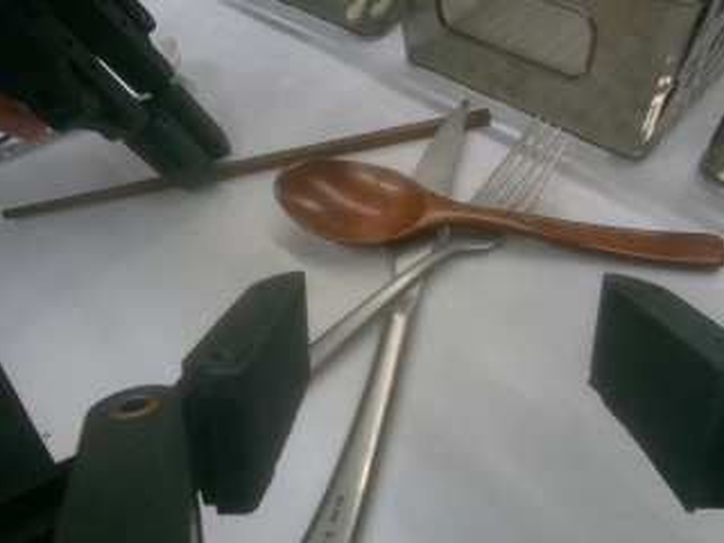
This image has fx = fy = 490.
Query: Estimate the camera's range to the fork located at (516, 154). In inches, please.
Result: 9.2 in
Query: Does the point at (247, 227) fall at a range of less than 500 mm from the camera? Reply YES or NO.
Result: YES
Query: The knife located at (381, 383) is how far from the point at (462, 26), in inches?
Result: 7.0 in
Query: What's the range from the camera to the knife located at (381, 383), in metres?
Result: 0.178 m
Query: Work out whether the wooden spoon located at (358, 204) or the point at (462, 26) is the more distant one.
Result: the point at (462, 26)
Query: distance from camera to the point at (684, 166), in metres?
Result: 0.212 m
